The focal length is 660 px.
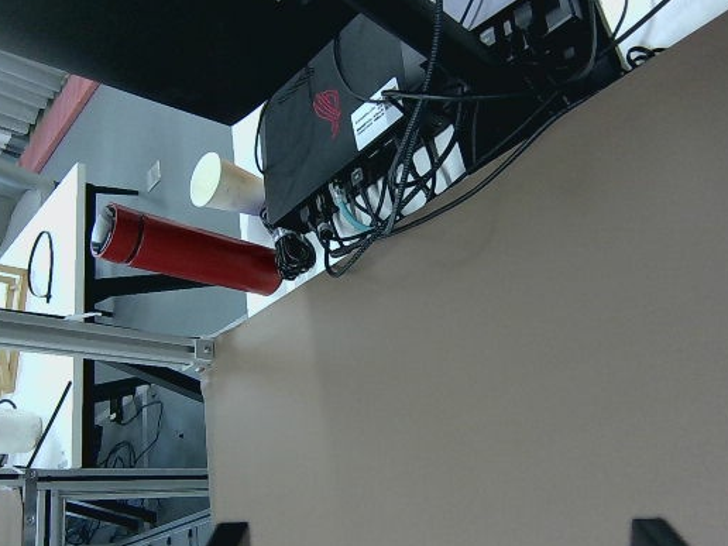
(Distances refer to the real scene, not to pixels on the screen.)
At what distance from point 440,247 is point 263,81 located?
26.3cm

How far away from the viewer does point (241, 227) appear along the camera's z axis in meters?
0.992

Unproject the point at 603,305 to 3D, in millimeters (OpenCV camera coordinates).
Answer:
(166, 22, 450)

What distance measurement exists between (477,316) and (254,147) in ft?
1.620

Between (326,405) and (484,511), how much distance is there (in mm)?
213

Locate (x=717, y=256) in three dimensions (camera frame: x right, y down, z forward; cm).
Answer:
(21.9, -1.1, 39.9)

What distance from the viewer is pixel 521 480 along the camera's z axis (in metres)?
0.465

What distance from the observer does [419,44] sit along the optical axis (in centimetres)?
49.6

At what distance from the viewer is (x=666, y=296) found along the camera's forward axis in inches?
16.40

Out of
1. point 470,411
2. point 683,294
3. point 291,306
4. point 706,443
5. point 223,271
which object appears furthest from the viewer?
point 223,271

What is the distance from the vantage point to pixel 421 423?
1.805 feet

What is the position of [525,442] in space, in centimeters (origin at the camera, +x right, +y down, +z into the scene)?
(11.7, 12.3, 47.0)

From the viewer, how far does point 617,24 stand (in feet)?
1.820

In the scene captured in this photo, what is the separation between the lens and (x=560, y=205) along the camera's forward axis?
498mm

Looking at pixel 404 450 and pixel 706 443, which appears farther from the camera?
pixel 404 450

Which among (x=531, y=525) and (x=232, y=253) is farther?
(x=232, y=253)

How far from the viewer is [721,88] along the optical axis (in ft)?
1.376

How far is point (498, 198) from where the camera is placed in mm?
545

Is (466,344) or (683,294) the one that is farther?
(466,344)

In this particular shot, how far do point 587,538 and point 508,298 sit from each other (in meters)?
0.183

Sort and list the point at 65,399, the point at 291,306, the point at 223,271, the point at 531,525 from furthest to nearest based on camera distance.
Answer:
the point at 65,399
the point at 223,271
the point at 291,306
the point at 531,525

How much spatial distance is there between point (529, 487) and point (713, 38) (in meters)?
0.329

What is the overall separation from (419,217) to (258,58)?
0.730ft
